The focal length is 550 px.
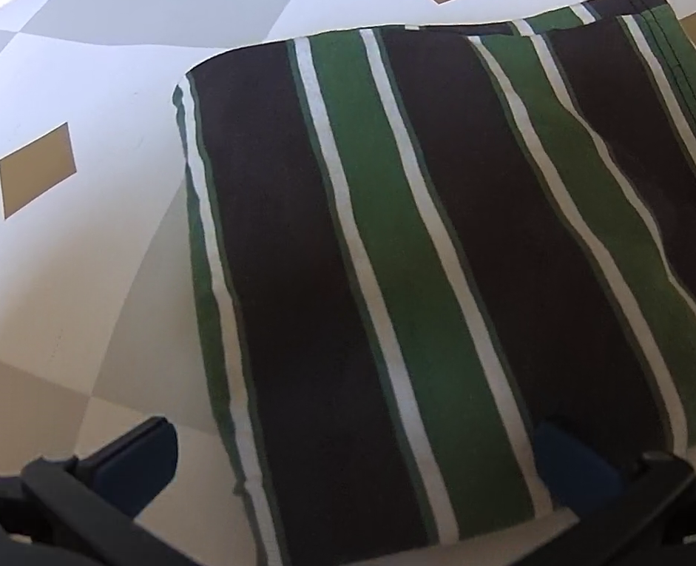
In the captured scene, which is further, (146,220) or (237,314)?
(146,220)

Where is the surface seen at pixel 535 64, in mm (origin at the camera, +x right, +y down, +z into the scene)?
(80, -94, 214)

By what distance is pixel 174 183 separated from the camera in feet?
0.750

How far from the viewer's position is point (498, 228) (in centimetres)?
18.3

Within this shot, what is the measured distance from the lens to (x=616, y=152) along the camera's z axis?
19.9 cm

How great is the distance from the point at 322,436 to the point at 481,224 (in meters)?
0.088

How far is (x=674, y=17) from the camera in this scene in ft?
0.667

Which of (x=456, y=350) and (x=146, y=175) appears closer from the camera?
(x=456, y=350)

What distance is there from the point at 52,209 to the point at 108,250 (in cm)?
4.4

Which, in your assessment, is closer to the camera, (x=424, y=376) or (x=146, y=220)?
(x=424, y=376)

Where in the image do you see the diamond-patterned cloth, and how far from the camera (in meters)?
(63, 7), 0.302 meters

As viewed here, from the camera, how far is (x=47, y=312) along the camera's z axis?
203 millimetres

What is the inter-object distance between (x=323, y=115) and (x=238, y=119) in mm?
31

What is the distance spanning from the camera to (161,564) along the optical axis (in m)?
0.063

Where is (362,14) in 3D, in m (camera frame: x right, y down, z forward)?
(0.007, -0.150, 0.282)

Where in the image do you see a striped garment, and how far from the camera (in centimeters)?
(463, 244), 18.1 centimeters

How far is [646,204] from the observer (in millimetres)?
186

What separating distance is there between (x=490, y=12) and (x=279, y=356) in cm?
23.1

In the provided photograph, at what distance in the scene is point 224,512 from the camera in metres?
0.166
